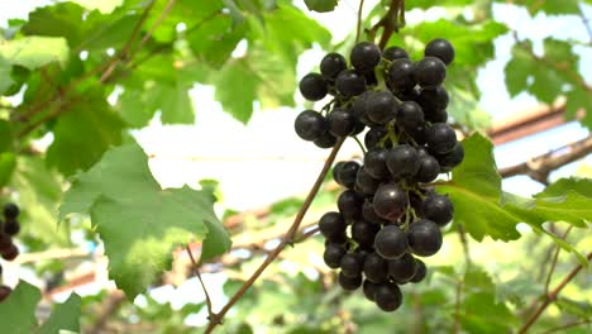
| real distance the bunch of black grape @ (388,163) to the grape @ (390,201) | 2.3cm |
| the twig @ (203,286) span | 5.3cm |
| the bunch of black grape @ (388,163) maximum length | 16.2cm |
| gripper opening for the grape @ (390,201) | 2.2cm |
